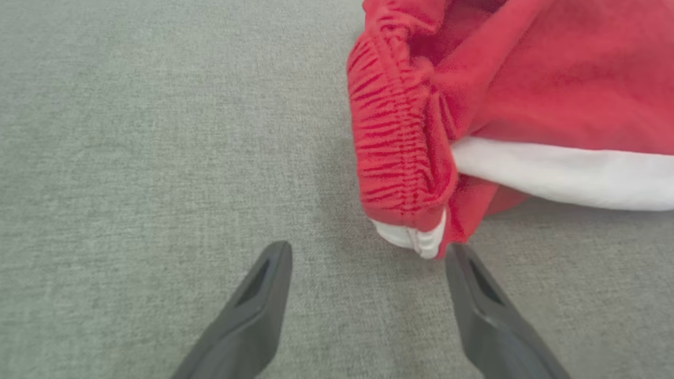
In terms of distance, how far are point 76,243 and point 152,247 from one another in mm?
24

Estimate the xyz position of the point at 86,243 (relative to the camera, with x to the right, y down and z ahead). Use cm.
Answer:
(-8.3, 1.8, 12.7)

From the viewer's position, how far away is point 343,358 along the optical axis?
113 mm

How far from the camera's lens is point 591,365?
12.4 cm

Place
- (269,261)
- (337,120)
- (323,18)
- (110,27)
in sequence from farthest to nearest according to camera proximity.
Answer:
(323,18), (110,27), (337,120), (269,261)

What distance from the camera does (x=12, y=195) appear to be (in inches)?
5.37

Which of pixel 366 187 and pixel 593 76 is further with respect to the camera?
pixel 593 76

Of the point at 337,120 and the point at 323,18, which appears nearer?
the point at 337,120

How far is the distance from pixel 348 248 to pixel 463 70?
70 mm

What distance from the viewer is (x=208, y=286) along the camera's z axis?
122mm

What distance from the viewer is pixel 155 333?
0.363 ft

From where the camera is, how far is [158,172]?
152 millimetres

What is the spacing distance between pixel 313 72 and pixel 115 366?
0.171 m

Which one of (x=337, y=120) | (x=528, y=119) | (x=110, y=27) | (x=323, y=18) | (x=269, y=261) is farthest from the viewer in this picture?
(x=323, y=18)

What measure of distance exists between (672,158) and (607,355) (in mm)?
98

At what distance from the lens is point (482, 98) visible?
0.118 metres

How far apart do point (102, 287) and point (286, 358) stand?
0.062 meters

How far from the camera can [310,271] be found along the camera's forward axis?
13.1 centimetres

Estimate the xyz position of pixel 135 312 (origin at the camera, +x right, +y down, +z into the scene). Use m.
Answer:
(-0.061, 0.037, 0.114)

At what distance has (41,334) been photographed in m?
0.106

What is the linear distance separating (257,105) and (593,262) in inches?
6.58

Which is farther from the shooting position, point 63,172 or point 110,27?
point 110,27

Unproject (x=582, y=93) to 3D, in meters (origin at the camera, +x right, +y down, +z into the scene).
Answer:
(0.099, -0.039, 0.153)
